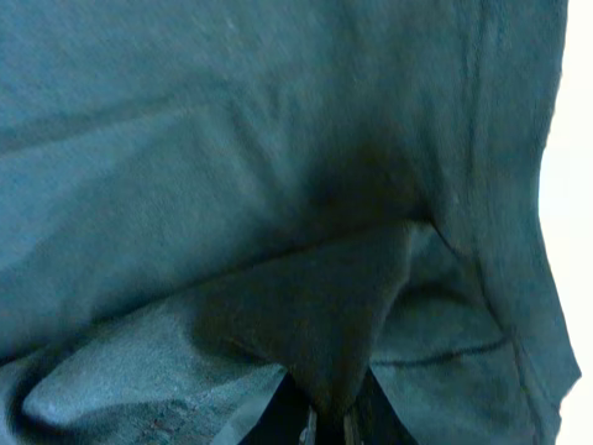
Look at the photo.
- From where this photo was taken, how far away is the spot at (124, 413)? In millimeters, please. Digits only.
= 188
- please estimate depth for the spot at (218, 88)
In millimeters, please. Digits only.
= 148
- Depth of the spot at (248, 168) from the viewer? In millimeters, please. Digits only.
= 155
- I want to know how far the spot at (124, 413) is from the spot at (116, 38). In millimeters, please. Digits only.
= 158
